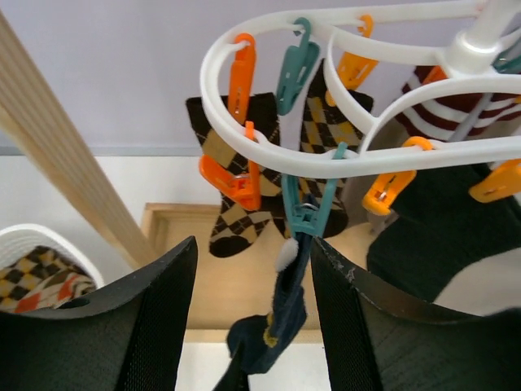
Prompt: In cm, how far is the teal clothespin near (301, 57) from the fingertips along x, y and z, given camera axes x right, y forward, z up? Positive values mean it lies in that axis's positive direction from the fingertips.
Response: (3.2, 7.3, 11.8)

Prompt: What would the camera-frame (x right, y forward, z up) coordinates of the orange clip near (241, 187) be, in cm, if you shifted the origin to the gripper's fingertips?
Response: (-0.8, 5.1, 2.7)

